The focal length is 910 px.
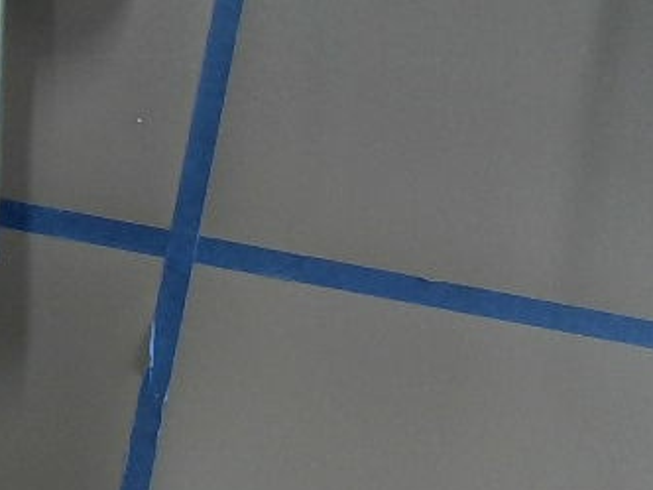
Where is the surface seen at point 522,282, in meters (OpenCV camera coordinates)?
(0.071, 0.014, 0.327)

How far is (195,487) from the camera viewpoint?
12.52 inches

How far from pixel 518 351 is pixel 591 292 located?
0.034 meters

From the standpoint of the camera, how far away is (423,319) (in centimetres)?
32.5

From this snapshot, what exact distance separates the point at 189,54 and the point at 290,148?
0.048m

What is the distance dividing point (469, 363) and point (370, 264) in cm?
5.0

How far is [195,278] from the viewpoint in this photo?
0.323 m

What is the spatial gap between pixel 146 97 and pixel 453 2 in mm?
115

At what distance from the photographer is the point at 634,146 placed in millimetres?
332

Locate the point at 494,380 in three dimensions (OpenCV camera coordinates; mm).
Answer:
(61, 49, 324)

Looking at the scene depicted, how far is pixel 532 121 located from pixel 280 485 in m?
0.159

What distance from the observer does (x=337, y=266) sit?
325mm

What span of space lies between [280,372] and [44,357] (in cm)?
8.2

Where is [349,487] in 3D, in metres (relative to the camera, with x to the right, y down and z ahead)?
(0.008, 0.086, 0.320)

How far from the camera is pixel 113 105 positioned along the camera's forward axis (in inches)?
12.84

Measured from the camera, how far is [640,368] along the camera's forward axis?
0.326 metres

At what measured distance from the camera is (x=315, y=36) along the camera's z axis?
33.0 cm

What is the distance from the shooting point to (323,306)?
32.4cm
